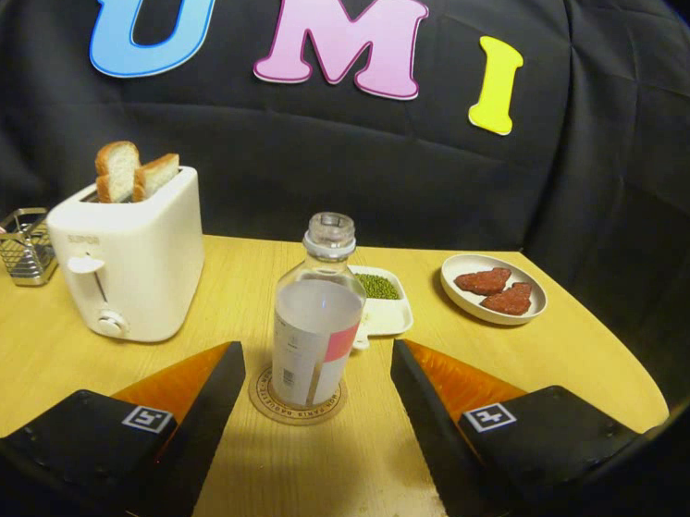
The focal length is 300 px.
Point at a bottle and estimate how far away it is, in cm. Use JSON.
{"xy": [316, 323], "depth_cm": 16.9}
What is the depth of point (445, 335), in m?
0.351
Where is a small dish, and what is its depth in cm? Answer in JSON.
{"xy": [392, 312], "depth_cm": 37.7}
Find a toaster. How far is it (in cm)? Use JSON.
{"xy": [131, 263], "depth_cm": 21.9}
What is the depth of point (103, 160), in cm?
26.1
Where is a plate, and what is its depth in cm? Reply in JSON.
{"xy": [494, 289], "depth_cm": 44.3}
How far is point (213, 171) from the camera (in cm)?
57.1
